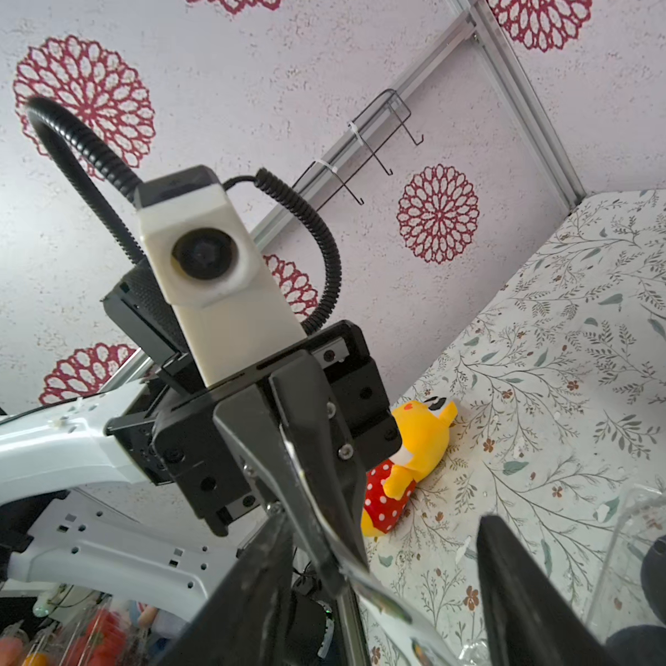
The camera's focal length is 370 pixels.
### does the yellow plush toy @ 424,419 fall within 170 mm of gripper tips
(Y/N)
N

